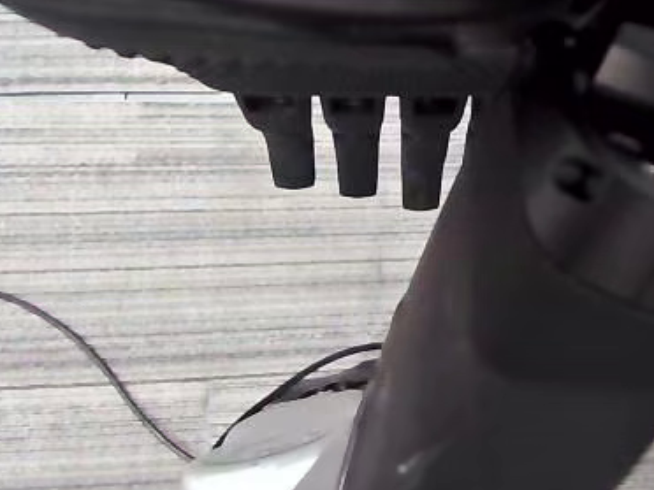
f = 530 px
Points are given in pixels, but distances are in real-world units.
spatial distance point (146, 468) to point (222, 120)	40.1 cm
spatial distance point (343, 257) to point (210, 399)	21.3 cm
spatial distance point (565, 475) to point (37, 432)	66.9 cm
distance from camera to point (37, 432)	63.2 cm
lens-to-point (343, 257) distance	63.5 cm
